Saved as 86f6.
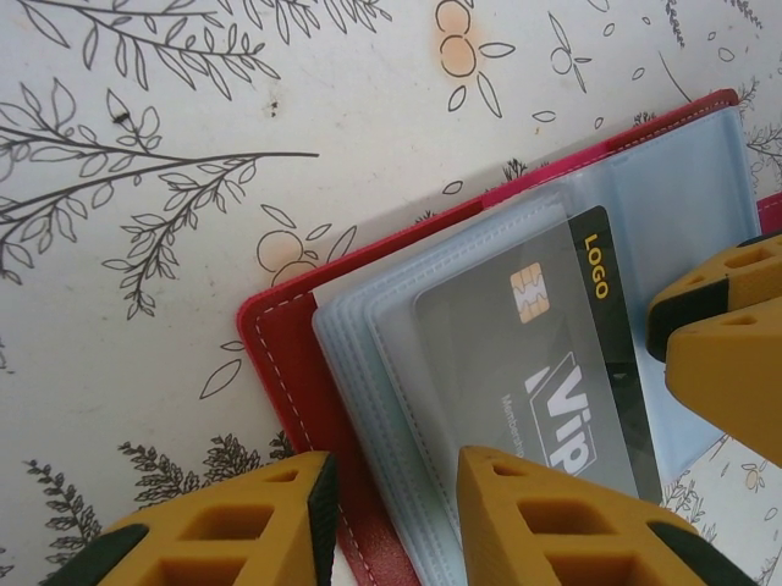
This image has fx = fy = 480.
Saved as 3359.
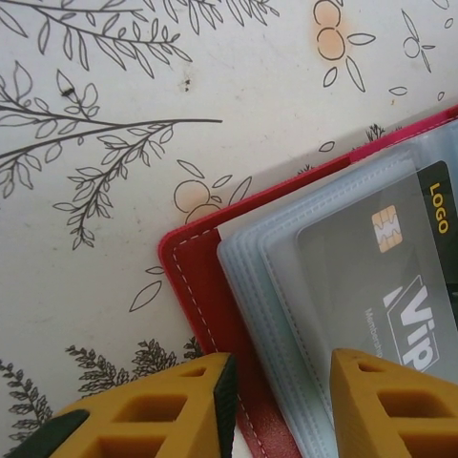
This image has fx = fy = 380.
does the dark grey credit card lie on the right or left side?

Right.

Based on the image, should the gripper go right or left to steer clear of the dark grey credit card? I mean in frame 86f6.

Left.

